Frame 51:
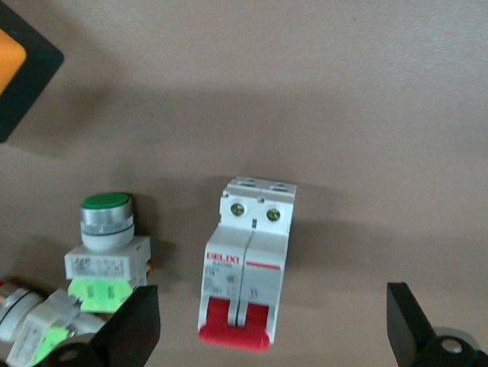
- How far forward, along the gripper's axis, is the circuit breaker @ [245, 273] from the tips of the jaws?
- 0.010m
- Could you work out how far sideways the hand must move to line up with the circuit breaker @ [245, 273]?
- 0.013m to the left
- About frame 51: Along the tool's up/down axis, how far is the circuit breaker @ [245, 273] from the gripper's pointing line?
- 0.003m up
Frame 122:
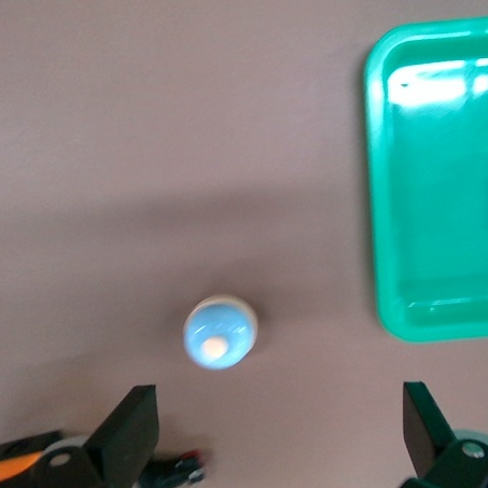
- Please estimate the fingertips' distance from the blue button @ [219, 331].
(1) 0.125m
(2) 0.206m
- 2
